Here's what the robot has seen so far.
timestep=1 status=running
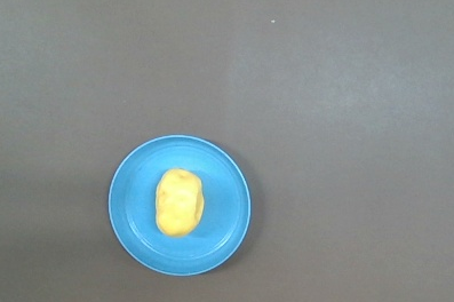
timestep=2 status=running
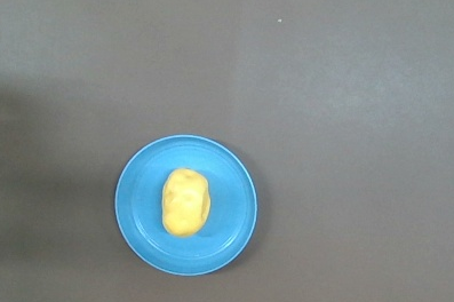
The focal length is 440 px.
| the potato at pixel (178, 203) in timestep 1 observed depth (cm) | 59 |
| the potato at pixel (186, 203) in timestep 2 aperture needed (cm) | 7 |
